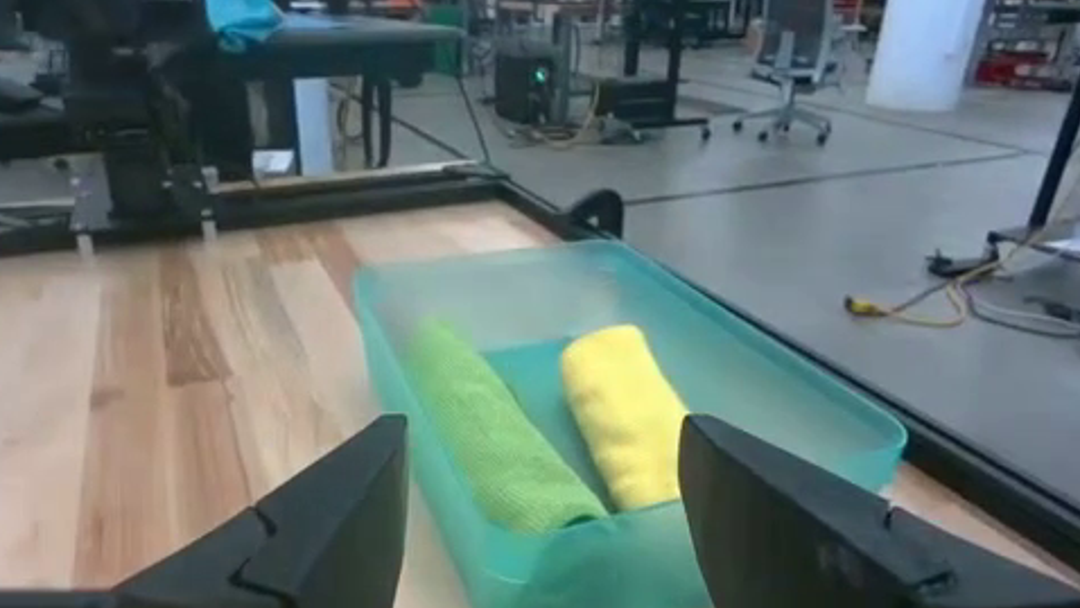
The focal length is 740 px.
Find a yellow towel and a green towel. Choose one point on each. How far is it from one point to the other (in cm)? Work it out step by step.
Yellow towel: pixel (624, 403), depth ≈ 37.5 cm
Green towel: pixel (534, 496), depth ≈ 28.4 cm
Gap in the image plane ≈ 5.9 cm
Depth gap = 37.5 − 28.4 = 9.1 cm
Straight-line distance = √(gap in the image plane² + depth gap²) = √(5.9² + 9.1²) = 10.8 cm
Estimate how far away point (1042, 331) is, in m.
2.513
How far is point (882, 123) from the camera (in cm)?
520.9
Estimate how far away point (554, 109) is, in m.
4.980
